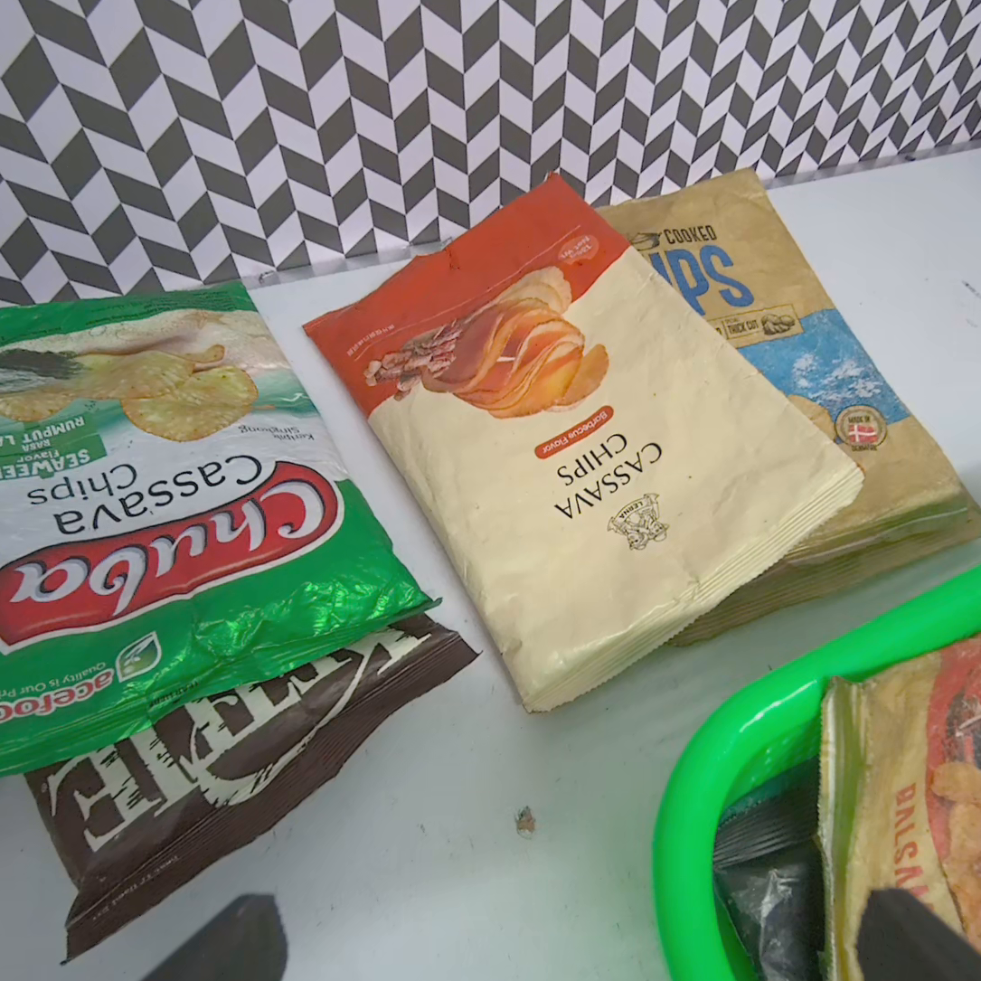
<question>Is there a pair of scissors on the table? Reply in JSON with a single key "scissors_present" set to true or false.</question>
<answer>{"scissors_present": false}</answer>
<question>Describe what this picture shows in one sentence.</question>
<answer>Several snack bags lie on a white surface in front of a patterned grey-and-white backdrop, with more packets in a bright green basket at the lower right.</answer>
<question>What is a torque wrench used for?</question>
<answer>It tightens a bolt or nut to a chosen amount of turning force.</answer>
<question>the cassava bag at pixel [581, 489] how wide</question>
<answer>19.1cm</answer>
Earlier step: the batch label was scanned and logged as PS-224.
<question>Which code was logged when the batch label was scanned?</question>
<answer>PS-224</answer>
